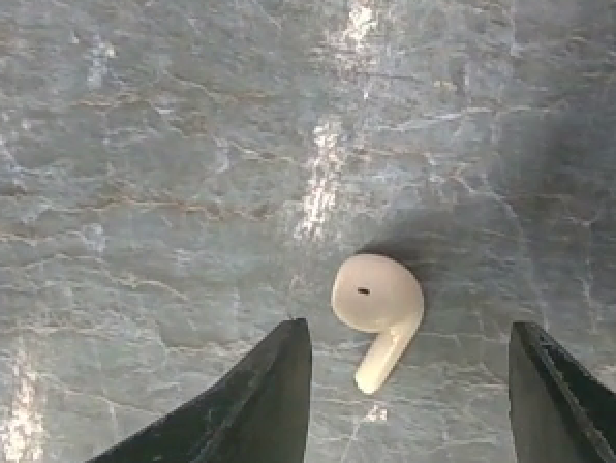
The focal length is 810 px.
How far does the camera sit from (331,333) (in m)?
0.174

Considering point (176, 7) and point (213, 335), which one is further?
point (213, 335)

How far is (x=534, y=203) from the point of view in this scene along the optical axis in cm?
14.9

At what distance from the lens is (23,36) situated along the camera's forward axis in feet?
0.587

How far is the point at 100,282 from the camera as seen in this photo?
0.630ft

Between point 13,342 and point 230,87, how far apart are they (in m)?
0.089

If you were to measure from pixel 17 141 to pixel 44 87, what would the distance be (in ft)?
0.049

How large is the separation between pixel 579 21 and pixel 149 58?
0.282 ft

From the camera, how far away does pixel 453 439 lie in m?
0.171

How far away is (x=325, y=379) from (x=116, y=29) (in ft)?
0.279

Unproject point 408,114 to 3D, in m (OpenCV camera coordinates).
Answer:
(0.019, -0.022, 0.153)

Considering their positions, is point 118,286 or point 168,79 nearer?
point 168,79

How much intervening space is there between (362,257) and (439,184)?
21 mm

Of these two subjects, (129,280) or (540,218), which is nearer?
(540,218)

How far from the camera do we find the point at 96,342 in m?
0.198

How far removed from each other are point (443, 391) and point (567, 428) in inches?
3.11

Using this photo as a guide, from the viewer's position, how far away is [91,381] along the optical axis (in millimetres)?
202

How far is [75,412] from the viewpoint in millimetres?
208

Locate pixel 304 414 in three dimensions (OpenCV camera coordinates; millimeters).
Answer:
(0, 32, 145)

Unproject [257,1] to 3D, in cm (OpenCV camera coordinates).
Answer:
(-0.9, -4.4, 15.7)

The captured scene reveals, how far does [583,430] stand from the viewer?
3.51 inches
